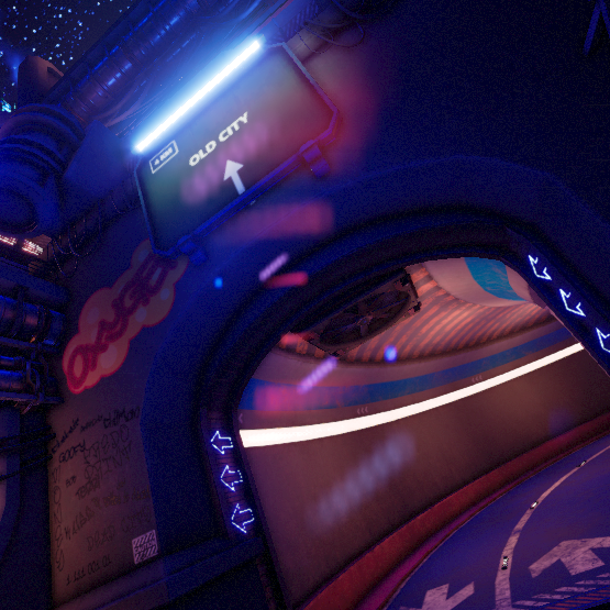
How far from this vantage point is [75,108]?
33.8 m

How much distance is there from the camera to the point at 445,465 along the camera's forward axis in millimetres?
28775

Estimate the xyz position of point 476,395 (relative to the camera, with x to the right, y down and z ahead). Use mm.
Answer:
(17041, 9022, 35511)

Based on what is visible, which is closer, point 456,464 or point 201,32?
point 456,464

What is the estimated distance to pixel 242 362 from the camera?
50.1 ft

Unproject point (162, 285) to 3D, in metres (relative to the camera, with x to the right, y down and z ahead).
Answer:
(-5.26, -0.72, 12.75)

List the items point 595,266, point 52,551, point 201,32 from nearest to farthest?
point 595,266 → point 52,551 → point 201,32

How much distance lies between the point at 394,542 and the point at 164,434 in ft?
52.6

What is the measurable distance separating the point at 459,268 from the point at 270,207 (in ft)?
30.6

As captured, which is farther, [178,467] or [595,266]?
[178,467]

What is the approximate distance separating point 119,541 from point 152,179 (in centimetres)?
1267

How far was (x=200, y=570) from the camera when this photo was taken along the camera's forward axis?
9.20 meters

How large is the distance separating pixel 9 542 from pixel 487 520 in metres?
23.1

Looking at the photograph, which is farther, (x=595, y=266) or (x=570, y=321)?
(x=570, y=321)

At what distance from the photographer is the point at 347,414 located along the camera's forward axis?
2501 cm

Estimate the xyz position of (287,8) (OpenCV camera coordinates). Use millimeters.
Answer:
(-885, -14443, 17476)

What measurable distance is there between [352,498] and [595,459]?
1741 cm

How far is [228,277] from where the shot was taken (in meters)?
12.5

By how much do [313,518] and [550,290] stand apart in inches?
573

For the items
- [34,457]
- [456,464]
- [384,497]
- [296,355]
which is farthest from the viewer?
[456,464]

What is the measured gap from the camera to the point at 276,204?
1166cm

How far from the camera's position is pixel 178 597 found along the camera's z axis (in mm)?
8283

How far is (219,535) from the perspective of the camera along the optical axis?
11322 millimetres
